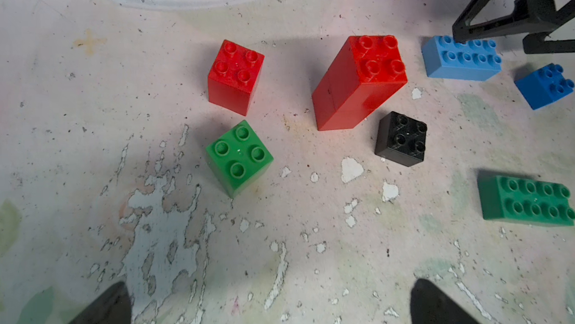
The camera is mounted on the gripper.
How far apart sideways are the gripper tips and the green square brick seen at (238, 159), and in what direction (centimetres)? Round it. left by 2 centimetres
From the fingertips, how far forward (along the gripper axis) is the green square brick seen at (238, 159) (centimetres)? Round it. about 9 centimetres
